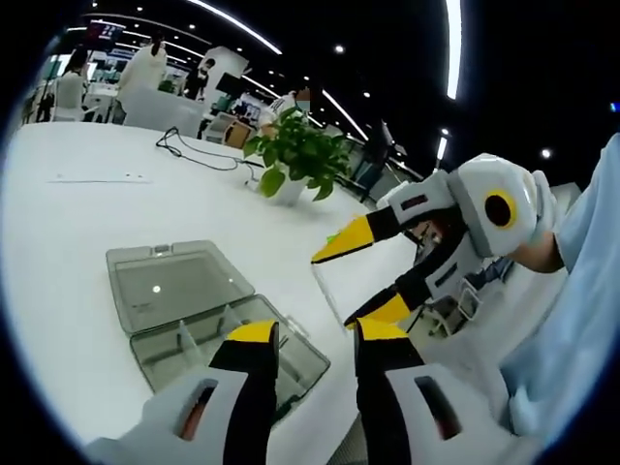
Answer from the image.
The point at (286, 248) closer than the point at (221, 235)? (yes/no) No.
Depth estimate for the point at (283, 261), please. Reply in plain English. Looks like 395 millimeters.
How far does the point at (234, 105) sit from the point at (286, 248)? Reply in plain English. Roughly 3675 millimeters.
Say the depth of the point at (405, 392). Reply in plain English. Depth: 47 millimeters.
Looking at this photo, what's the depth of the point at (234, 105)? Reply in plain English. 2960 millimeters or so.
